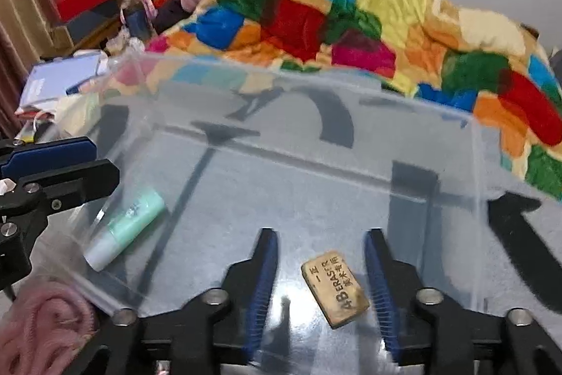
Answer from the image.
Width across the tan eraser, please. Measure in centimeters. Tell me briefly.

2.6cm or so.

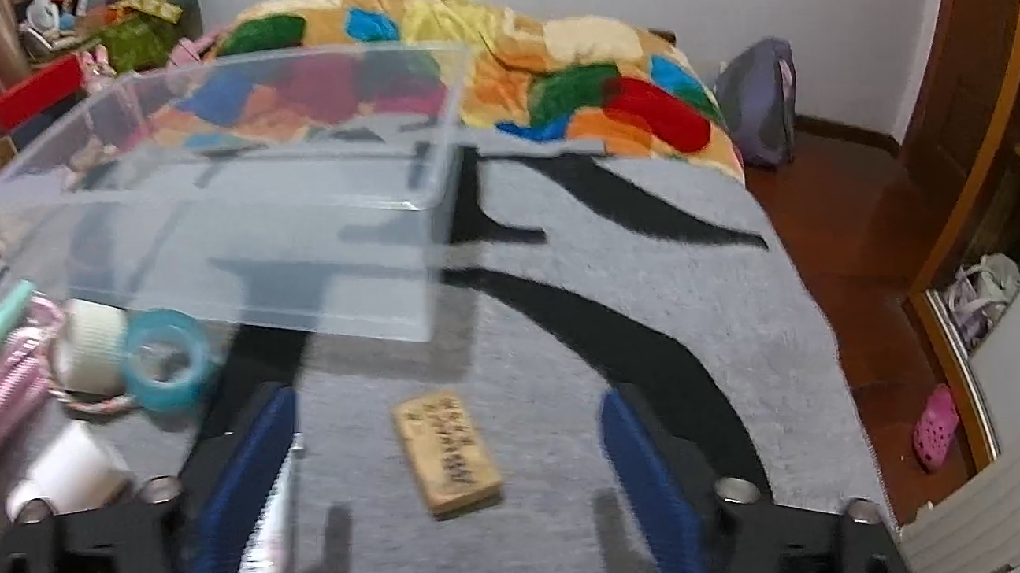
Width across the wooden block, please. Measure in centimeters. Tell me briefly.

2.4cm or so.

